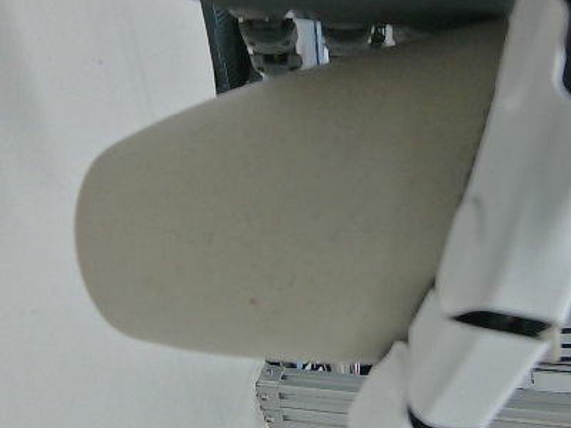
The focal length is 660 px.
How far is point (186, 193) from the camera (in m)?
0.124
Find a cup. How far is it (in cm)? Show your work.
Position in the image: (284, 221)
Edge pixels: (275, 79), (351, 362)
Size in the image = √((351 - 275)² + (362 - 79)²) = 293 px
Real size ≈ 5.5 cm
Depth = focal length × real size / size in the image = 660 × 5.5 / 293 = 12.4 cm
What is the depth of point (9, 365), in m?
0.355
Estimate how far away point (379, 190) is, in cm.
10.8
